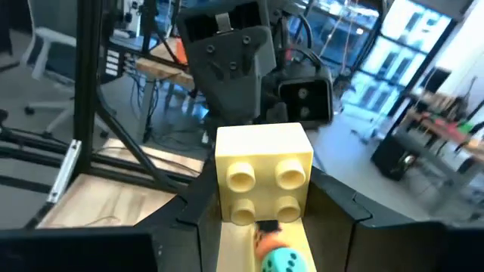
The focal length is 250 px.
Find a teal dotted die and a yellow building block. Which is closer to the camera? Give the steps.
Teal dotted die: pixel (283, 261), depth ≈ 54.2 cm
Yellow building block: pixel (262, 151), depth ≈ 8.0 cm
Compare the depths: 8.0 < 54.2
Closer: yellow building block
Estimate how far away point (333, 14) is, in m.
4.444
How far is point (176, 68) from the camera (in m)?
1.643
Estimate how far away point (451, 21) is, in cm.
379.2
